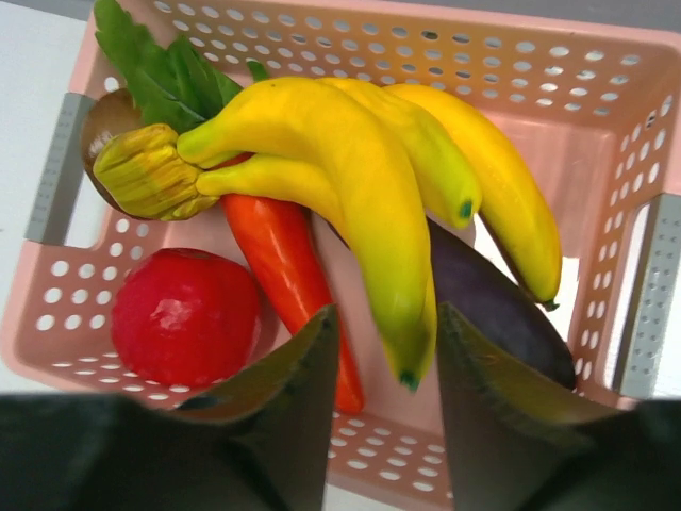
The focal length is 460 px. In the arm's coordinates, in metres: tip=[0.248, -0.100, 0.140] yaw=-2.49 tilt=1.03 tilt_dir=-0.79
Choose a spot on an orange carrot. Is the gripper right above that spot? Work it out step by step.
Orange carrot: pixel (282, 257)
Spot straight below the gripper: (383, 314)
Offset right in the picture ≈ -0.074 m
Offset up in the picture ≈ 0.032 m
Picture right, in the arm's axes = (cos(yaw), sin(yaw)) = (cos(-2.49), sin(-2.49)) = (-0.795, -0.606)
Picture up, in the arm's axes = (-sin(yaw), cos(yaw)) = (0.606, -0.795)
Move = offset right * picture right + offset up * picture up = -0.074 * (-0.795, -0.606) + 0.032 * (0.606, -0.795) = (0.078, 0.019) m
New position = tip + move = (0.248, -0.100) + (0.078, 0.019) = (0.326, -0.081) m
Length of the move = sqrt(0.078^2 + 0.019^2) = 0.080 m
Lined up (within 0.02 m)? 0.080 >= 0.02, so no
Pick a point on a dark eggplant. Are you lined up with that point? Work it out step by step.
Dark eggplant: pixel (495, 303)
Spot straight below the gripper: (383, 314)
Offset right in the picture ≈ 0.036 m
Offset up in the picture ≈ 0.005 m
Picture right, in the arm's axes = (cos(yaw), sin(yaw)) = (cos(-2.49), sin(-2.49)) = (-0.795, -0.606)
Picture up, in the arm's axes = (-sin(yaw), cos(yaw)) = (0.606, -0.795)
Move = offset right * picture right + offset up * picture up = 0.036 * (-0.795, -0.606) + 0.005 * (0.606, -0.795) = (-0.026, -0.026) m
New position = tip + move = (0.248, -0.100) + (-0.026, -0.026) = (0.222, -0.126) m
Length of the move = sqrt((-0.026)^2 + (-0.026)^2) = 0.037 m
Lined up (within 0.02 m)? 0.037 >= 0.02, so no
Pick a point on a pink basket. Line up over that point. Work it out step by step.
Pink basket: pixel (579, 44)
Spot straight below the gripper: (383, 314)
Offset right in the picture ≈ 0.076 m
Offset up in the picture ≈ 0.113 m
Picture right, in the arm's axes = (cos(yaw), sin(yaw)) = (cos(-2.49), sin(-2.49)) = (-0.795, -0.606)
Picture up, in the arm's axes = (-sin(yaw), cos(yaw)) = (0.606, -0.795)
Move = offset right * picture right + offset up * picture up = 0.076 * (-0.795, -0.606) + 0.113 * (0.606, -0.795) = (0.008, -0.136) m
New position = tip + move = (0.248, -0.100) + (0.008, -0.136) = (0.256, -0.236) m
Length of the move = sqrt(0.008^2 + (-0.136)^2) = 0.136 m
Lined up already (within 0.02 m)? 0.136 >= 0.02, so no
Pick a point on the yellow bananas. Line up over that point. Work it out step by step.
Yellow bananas: pixel (366, 181)
Spot straight below the gripper: (383, 314)
Offset right in the picture ≈ -0.007 m
Offset up in the picture ≈ 0.045 m
Picture right, in the arm's axes = (cos(yaw), sin(yaw)) = (cos(-2.49), sin(-2.49)) = (-0.795, -0.606)
Picture up, in the arm's axes = (-sin(yaw), cos(yaw)) = (0.606, -0.795)
Move = offset right * picture right + offset up * picture up = -0.007 * (-0.795, -0.606) + 0.045 * (0.606, -0.795) = (0.033, -0.032) m
New position = tip + move = (0.248, -0.100) + (0.033, -0.032) = (0.281, -0.132) m
Length of the move = sqrt(0.033^2 + (-0.032)^2) = 0.046 m
Lined up already (within 0.02 m)? 0.046 >= 0.02, so no
